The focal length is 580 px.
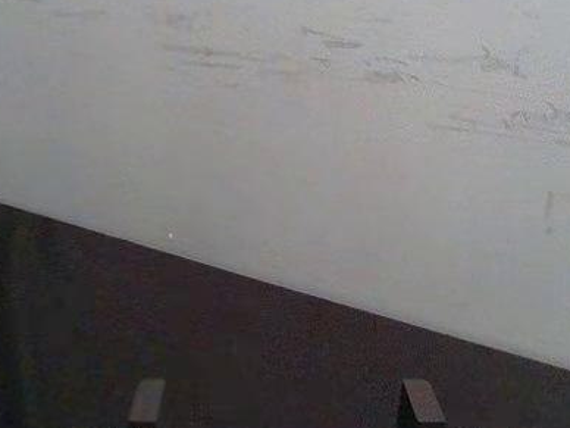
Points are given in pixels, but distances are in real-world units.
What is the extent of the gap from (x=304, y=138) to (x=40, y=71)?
21.4 cm

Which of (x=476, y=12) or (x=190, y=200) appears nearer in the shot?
(x=476, y=12)

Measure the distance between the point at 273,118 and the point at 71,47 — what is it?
0.16 meters

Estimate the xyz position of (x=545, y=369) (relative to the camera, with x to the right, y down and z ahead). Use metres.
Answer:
(0.166, 0.099, 0.374)

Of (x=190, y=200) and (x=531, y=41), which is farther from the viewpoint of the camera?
(x=190, y=200)

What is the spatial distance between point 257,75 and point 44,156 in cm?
20.4

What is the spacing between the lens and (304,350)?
37.0 centimetres

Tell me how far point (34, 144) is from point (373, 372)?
1.051 feet

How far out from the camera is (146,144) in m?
0.43

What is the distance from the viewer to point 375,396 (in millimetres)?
344

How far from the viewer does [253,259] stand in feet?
1.45

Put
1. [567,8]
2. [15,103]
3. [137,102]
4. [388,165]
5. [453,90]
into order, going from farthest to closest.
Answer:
[15,103], [137,102], [388,165], [453,90], [567,8]

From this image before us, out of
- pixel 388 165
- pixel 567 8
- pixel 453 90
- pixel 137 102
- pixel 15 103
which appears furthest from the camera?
pixel 15 103

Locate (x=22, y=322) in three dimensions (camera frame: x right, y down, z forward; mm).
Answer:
(-169, 70, 364)

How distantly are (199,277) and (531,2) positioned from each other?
275 millimetres

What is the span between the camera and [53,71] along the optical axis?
430 millimetres

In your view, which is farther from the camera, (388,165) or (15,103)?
(15,103)

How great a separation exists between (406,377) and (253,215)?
154mm

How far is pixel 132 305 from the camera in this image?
1.282ft

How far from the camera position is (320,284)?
0.43 m

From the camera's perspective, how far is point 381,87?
1.175 ft

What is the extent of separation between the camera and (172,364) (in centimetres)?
34.9

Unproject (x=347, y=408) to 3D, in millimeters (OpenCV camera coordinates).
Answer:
(36, 112, 335)
